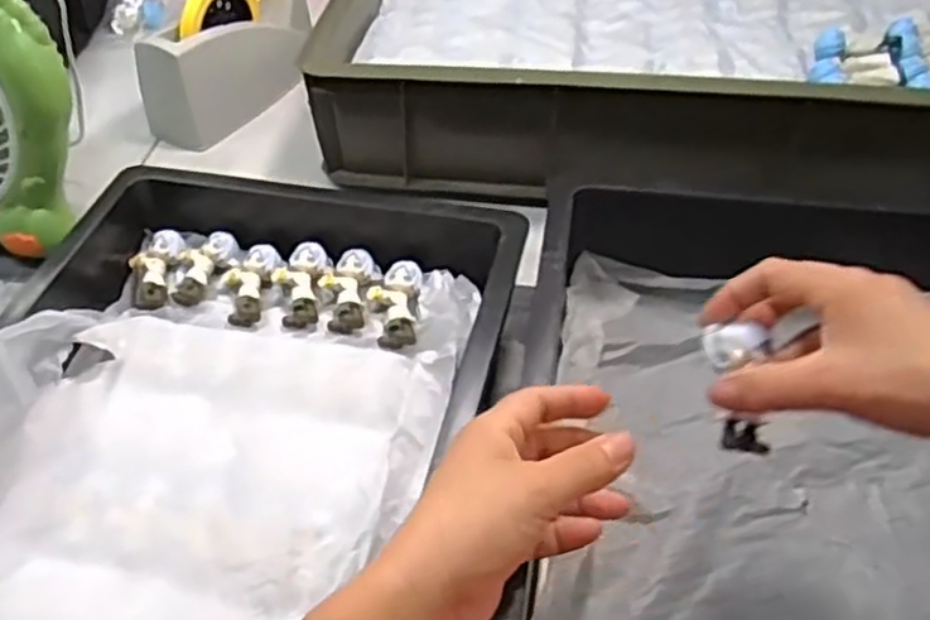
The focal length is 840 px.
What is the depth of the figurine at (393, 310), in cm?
58.8
